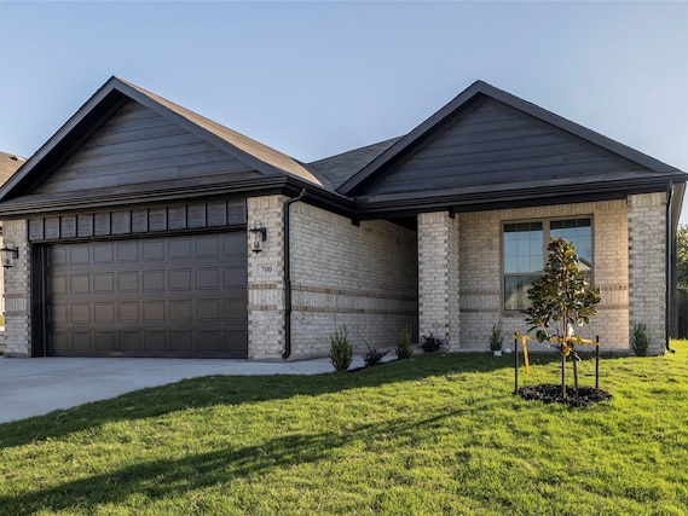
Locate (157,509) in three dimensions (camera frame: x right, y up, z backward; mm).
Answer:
(-1356, -1832, -4540)

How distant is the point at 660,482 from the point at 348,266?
36.5ft

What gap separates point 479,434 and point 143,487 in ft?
10.3

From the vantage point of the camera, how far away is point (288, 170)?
45.9ft

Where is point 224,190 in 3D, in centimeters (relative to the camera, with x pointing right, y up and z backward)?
(-252, 142, -1313)

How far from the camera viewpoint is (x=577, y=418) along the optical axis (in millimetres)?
6558

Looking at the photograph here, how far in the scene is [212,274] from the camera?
551 inches

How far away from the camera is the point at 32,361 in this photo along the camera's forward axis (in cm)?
1433

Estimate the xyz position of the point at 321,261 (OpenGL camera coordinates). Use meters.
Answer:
(-0.53, -0.08, -14.38)

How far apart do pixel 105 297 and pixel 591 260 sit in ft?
38.0

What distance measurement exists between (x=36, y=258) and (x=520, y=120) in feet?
40.4

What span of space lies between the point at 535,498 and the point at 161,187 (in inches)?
437

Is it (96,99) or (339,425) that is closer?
(339,425)

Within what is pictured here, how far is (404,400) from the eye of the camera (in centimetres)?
766

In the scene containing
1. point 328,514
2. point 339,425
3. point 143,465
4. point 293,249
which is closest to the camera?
point 328,514

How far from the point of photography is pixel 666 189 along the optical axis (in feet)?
40.9

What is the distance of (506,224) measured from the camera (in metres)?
15.5

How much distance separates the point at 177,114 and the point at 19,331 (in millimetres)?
6862

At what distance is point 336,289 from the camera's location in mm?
15022

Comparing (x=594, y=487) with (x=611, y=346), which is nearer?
(x=594, y=487)

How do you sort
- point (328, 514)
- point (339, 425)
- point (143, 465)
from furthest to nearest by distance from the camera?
1. point (339, 425)
2. point (143, 465)
3. point (328, 514)

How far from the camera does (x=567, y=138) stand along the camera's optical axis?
13.8m
